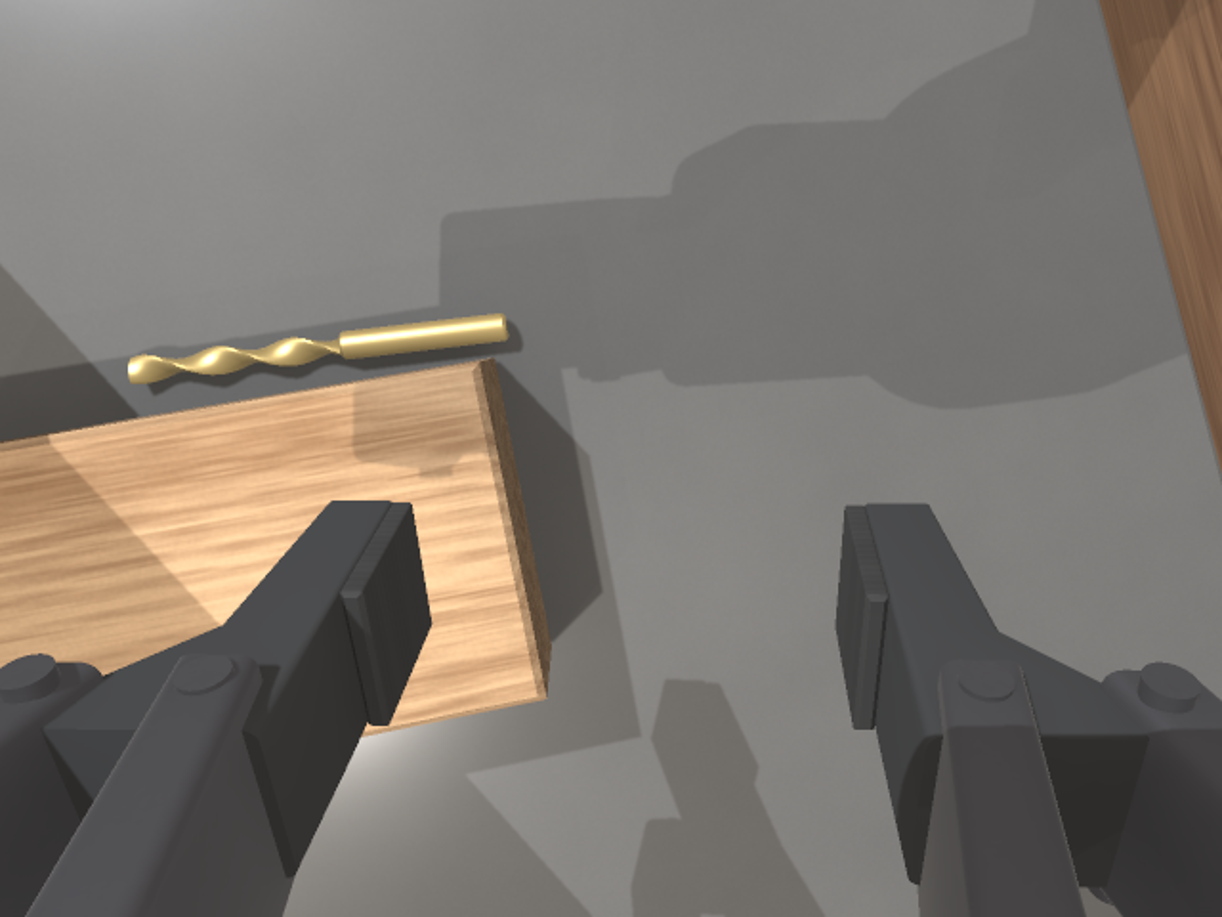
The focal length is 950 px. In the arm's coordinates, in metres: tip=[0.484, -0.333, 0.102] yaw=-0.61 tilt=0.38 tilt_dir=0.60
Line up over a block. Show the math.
Block: at (209, 526)
Where the gripper would land: (610, 472)
Error right in the picture ~ -0.064 m
Error up in the picture ~ -0.002 m
Picture right, in the arm's axes = (cos(yaw), sin(yaw)) = (cos(-0.61), sin(-0.61)) = (0.820, -0.573)
Picture up, in the arm's axes = (-sin(yaw), cos(yaw)) = (0.573, 0.820)
Move = error right * picture right + error up * picture up = -0.064 * (0.820, -0.573) + (-0.002) * (0.573, 0.820) = (-0.054, 0.035) m
Target = tip + move = (0.484, -0.333) + (-0.054, 0.035) = (0.430, -0.298) m
Distance to move = sqrt((-0.054)**2 + 0.035**2) = 0.064 m
Lined up before moving (within 0.02 m)? 0.064 >= 0.02, so no
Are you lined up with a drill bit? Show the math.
Drill bit: at (338, 346)
Where the gripper would land: (610, 472)
Error right in the picture ~ -0.049 m
Error up in the picture ~ 0.025 m
Picture right, in the arm's axes = (cos(yaw), sin(yaw)) = (cos(-0.61), sin(-0.61)) = (0.820, -0.573)
Picture up, in the arm's axes = (-sin(yaw), cos(yaw)) = (0.573, 0.820)
Move = error right * picture right + error up * picture up = -0.049 * (0.820, -0.573) + 0.025 * (0.573, 0.820) = (-0.026, 0.049) m
Target = tip + move = (0.484, -0.333) + (-0.026, 0.049) = (0.458, -0.284) m
Distance to move = sqrt((-0.026)**2 + 0.049**2) = 0.055 m
Lined up (within 0.02 m)? 0.055 >= 0.02, so no
